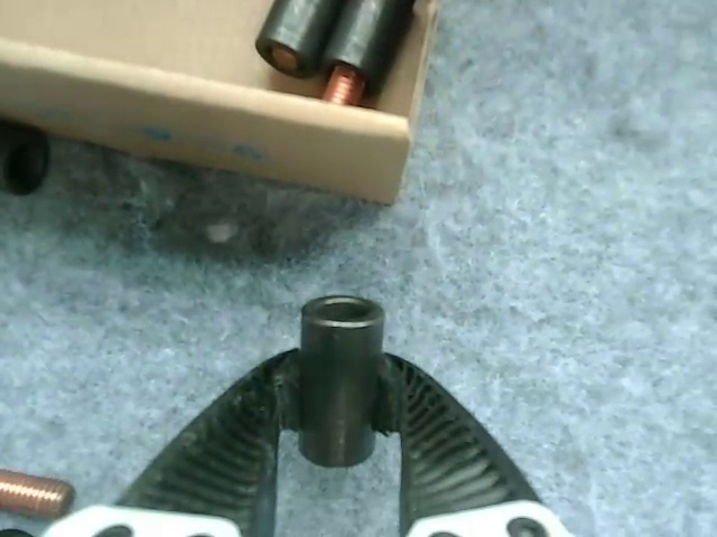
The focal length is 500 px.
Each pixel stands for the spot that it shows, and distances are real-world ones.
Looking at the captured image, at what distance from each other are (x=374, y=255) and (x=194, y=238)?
52mm

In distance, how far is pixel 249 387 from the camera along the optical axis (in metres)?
0.106

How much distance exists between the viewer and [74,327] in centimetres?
14.3

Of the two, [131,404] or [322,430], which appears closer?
[322,430]

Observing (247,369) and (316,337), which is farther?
(247,369)

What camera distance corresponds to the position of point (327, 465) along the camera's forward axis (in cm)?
11.2

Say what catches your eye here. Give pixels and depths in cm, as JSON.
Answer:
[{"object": "black sleeve", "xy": [340, 335], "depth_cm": 10.4}]

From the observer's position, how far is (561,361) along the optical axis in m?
0.142

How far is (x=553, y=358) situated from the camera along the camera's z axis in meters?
0.142

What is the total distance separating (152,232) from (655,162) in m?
0.147

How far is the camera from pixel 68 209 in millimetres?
147

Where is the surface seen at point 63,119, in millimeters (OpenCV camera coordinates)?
(-77, -38, 127)

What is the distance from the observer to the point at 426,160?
148mm

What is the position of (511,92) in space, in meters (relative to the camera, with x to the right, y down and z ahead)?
(0.042, -0.053, 0.151)

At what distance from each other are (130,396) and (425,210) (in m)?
0.098

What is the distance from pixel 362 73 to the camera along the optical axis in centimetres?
13.5

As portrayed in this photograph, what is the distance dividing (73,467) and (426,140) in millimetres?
135

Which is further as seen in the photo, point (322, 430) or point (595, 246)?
point (595, 246)
